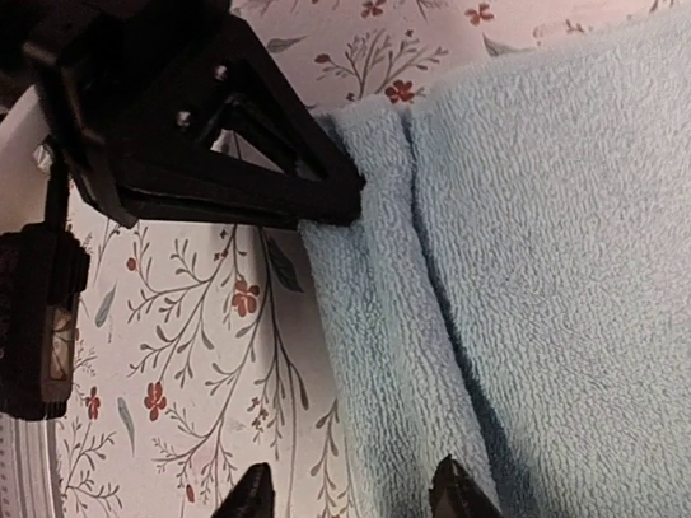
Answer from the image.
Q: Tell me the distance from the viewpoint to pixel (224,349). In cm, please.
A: 17.4 centimetres
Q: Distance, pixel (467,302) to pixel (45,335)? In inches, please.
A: 4.4 inches
